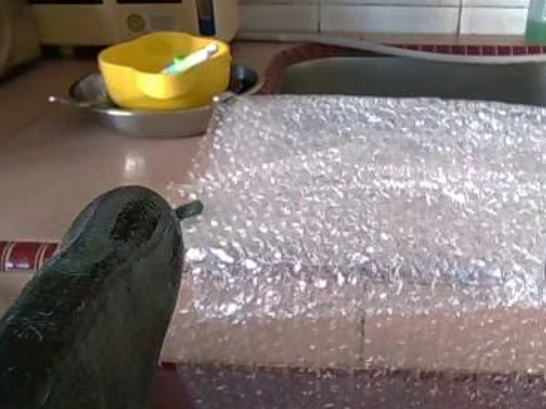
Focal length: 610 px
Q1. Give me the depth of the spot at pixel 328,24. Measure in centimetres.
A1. 81 cm.

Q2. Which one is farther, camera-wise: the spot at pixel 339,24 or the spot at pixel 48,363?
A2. The spot at pixel 339,24.

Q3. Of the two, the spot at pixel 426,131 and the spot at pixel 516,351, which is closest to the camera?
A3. The spot at pixel 516,351.

